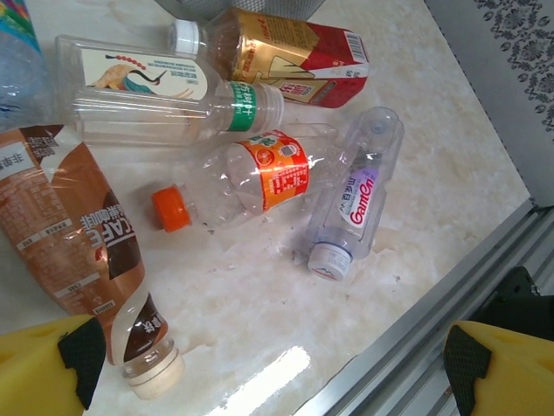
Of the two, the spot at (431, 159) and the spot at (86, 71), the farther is the spot at (431, 159).
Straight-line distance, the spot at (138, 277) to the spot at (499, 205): 0.504 metres.
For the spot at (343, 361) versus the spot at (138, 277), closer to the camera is the spot at (138, 277).
